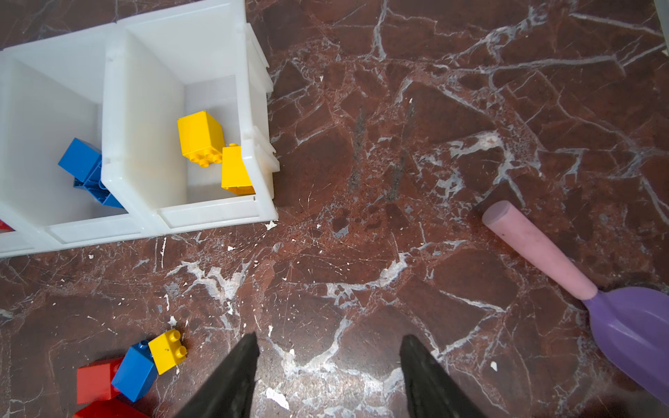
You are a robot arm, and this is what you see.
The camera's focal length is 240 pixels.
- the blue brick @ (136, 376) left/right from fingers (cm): 18.7 to the left
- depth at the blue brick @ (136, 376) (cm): 23.4
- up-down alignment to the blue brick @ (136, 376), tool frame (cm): 15.6 down
